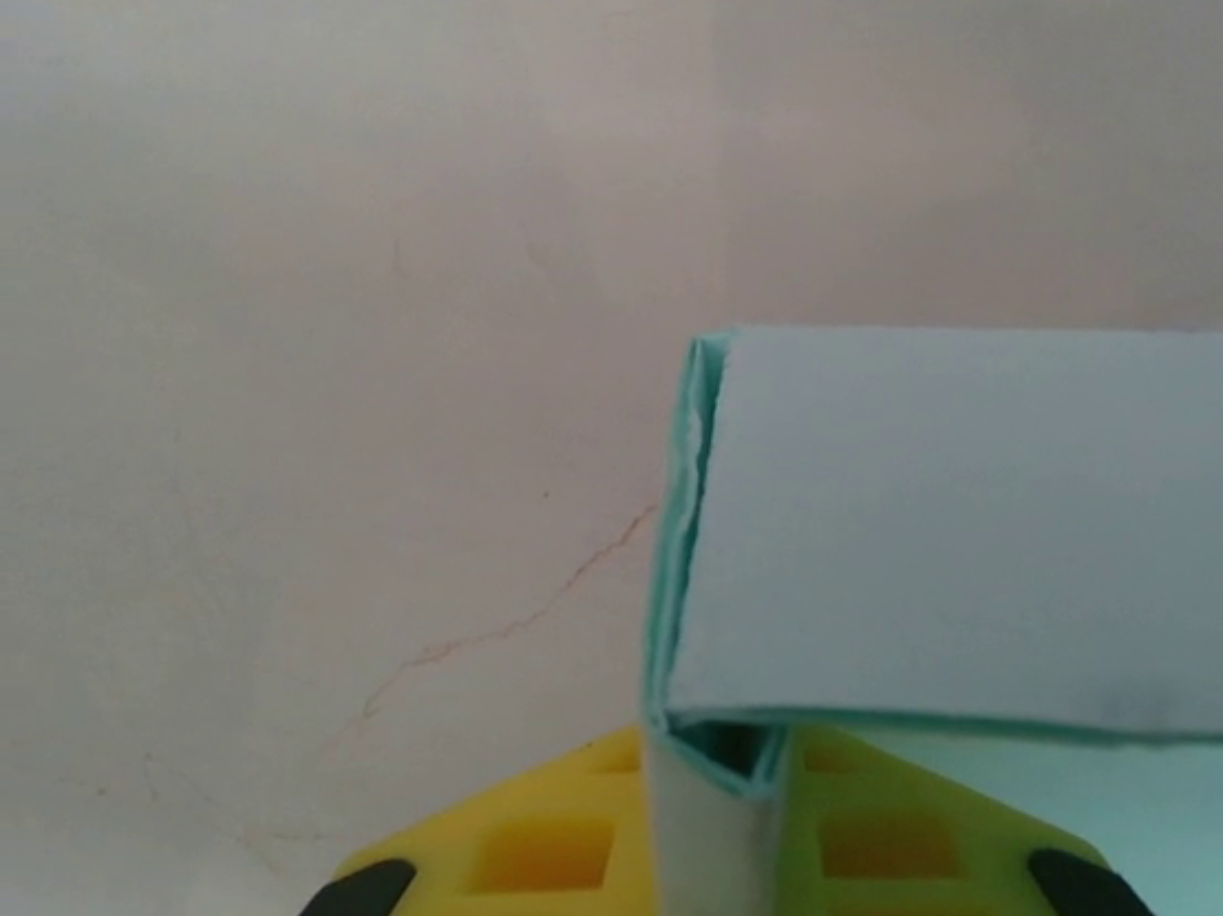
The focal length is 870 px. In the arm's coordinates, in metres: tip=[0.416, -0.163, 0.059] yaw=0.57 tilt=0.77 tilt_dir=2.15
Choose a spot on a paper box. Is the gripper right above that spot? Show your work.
Paper box: pixel (1100, 566)
Spot straight below the gripper: (724, 755)
Error right in the image ≈ 0.024 m
Error up in the image ≈ 0.013 m
Image right, in the arm's axes = (cos(yaw), sin(yaw)) = (cos(0.57), sin(0.57)) = (0.842, 0.540)
Image up, in the arm's axes = (-sin(yaw), cos(yaw)) = (-0.540, 0.842)
Move = error right * image right + error up * image up = 0.024 * (0.842, 0.540) + 0.013 * (-0.540, 0.842) = (0.013, 0.024) m
New position = tip + move = (0.416, -0.163) + (0.013, 0.024) = (0.429, -0.139) m
Length of the move = sqrt(0.013^2 + 0.024^2) = 0.027 m
Lined up (within 0.02 m)? 0.027 >= 0.02, so no
